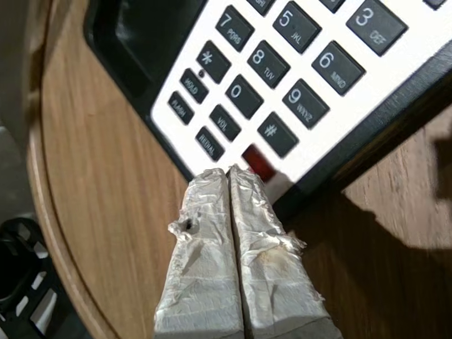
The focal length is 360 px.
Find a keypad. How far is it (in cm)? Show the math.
Pixel: (271, 83)
Endpoints: (254, 50), (282, 78)
Apparent size = √((282 − 254)² + (78 − 50)²) = 40 px
Real size ≈ 1.5 cm
Distance = focal length × real size / apparent size = 360 × 1.5 / 40 = 13.5 cm
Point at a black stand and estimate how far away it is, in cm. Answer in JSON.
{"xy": [28, 289], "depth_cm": 53.0}
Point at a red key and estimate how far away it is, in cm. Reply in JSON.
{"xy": [259, 163], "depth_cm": 14.0}
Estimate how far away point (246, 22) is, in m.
0.129
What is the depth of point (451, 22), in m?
0.091
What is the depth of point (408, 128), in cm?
13.6
